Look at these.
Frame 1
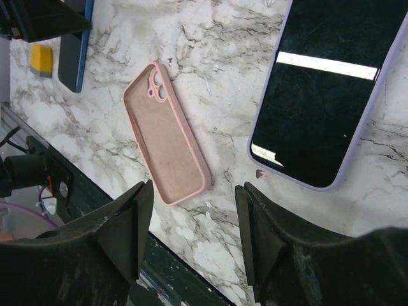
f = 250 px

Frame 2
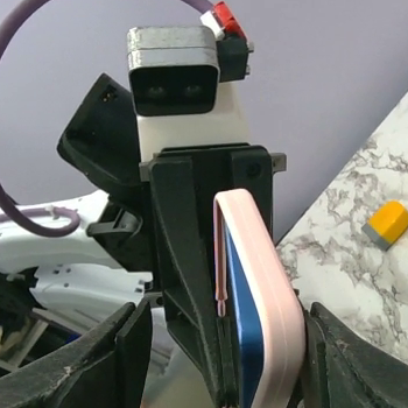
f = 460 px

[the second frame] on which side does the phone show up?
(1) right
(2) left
(1) right
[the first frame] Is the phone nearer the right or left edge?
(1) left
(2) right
(2) right
